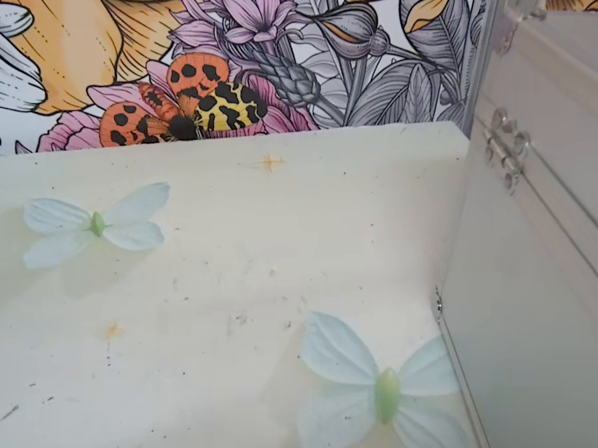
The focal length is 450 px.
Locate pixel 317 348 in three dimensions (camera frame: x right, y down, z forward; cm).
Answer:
(1.2, 6.7, 25.4)

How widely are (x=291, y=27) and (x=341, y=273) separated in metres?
0.23

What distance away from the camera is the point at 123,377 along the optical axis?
0.25 meters

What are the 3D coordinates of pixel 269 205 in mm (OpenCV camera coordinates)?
(-21, -12, 361)

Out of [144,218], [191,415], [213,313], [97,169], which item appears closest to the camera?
[191,415]

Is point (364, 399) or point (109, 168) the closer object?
point (364, 399)

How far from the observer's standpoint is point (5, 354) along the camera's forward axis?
26.1cm

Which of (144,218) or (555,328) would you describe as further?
(144,218)

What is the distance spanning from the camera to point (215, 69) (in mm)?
427

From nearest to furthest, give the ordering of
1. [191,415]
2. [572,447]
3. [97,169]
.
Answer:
[572,447], [191,415], [97,169]

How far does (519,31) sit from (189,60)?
0.32 m

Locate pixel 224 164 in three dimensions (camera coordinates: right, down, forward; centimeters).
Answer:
(-6.2, -4.7, 40.9)

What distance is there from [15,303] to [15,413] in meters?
0.08

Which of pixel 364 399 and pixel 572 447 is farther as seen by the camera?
pixel 364 399

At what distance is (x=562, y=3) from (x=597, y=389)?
365mm

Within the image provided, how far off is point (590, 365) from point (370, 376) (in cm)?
13.6

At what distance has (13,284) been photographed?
0.994 ft

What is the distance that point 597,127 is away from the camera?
4.64 inches

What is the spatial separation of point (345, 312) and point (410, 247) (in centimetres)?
7.6

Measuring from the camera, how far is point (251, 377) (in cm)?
24.2

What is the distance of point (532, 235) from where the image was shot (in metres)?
0.15

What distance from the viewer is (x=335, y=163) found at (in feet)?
1.33

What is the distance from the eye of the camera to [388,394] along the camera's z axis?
22.7 cm
